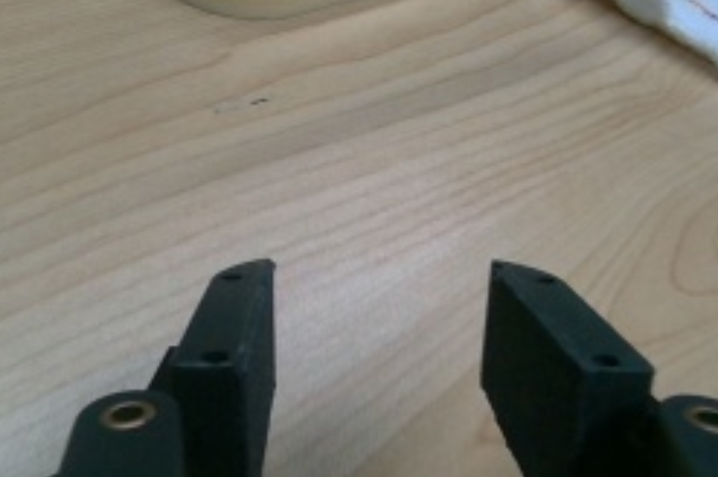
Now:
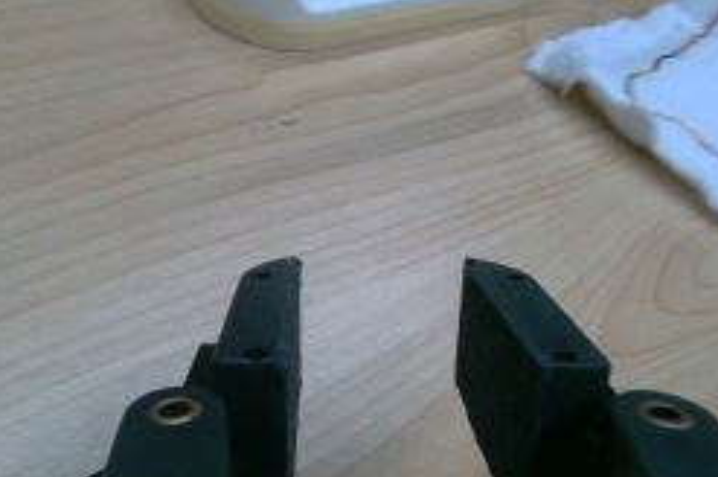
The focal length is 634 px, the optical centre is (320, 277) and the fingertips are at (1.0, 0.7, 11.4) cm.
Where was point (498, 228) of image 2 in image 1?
[494, 207]
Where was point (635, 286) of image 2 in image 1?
[647, 263]
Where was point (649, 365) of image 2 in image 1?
[665, 354]
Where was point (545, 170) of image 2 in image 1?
[546, 137]
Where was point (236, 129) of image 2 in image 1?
[201, 112]
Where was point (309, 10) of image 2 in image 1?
out of view
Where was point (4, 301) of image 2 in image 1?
out of view
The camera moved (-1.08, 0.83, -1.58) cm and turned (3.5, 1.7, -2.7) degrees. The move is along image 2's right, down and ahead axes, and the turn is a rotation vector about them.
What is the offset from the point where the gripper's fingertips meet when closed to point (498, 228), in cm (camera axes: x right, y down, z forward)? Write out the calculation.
Same point in image 1: (494, 207)
Lens distortion: small
With the camera's turn undone = (494, 207) rotated by (-3.5, -1.7, 2.7) degrees = (475, 254)
Shift in y = 254 - 228 = 26 px
Pixels from centre = 254 - 277 = -23 px
Depth = (focal length * move down - pixels from centre * move ahead) / shift = (634 * 0.83 - (-23) * (-1.58)) / 26 = (526.22 - 36.34) / 26 = 489.88 / 26 = 18.8 cm
Right of the camera = (x - centre x) * depth / focal length = (498 - 320) * 18.8 / 634 = 5.3 cm
Down from the camera = (y - centre y) * depth / focal length = (228 - 277) * 18.8 / 634 = -1.5 cm
From the fingertips = (right, down, depth) - fingertips = (5.3, -1.5, 18.8) - (1.0, 0.7, 11.4) = (4.3, -2.2, 7.4) cm
Would closing now pinch that exact spot? no
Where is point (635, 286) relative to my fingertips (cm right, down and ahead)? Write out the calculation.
Same point in image 1: (647, 263)
Lens distortion: small
With the camera's turn undone = (647, 263) rotated by (-3.5, -1.7, 2.7) degrees = (623, 316)
Shift in y = 316 - 286 = 30 px
Pixels from centre = 316 - 277 = 39 px
Depth = (focal length * move down - pixels from centre * move ahead) / shift = (634 * 0.83 - 39 * (-1.58)) / 30 = (526.22 - (-61.62)) / 30 = 587.84 / 30 = 19.6 cm
Right of the camera = (x - centre x) * depth / focal length = (635 - 320) * 19.6 / 634 = 9.7 cm
Down from the camera = (y - centre y) * depth / focal length = (286 - 277) * 19.6 / 634 = 0.3 cm
From the fingertips = (right, down, depth) - fingertips = (9.7, 0.3, 19.6) - (1.0, 0.7, 11.4) = (8.7, -0.4, 8.2) cm
Would closing now pinch that exact spot? no
